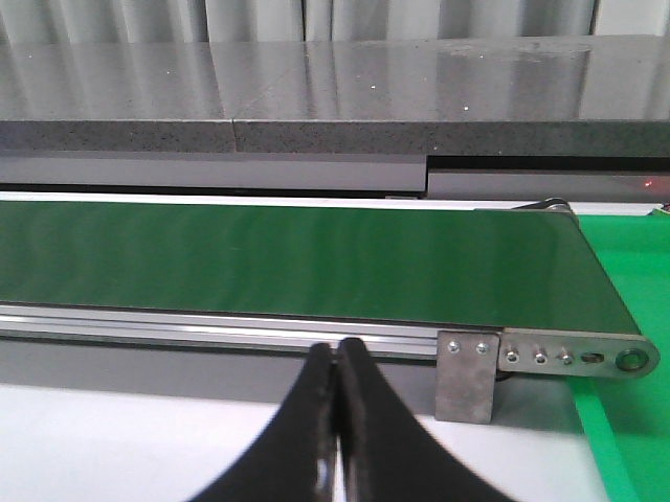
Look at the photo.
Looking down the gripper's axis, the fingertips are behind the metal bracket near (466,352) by 15 cm.
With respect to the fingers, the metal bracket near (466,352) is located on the right.
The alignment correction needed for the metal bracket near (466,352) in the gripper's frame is 7 cm right and 9 cm down.
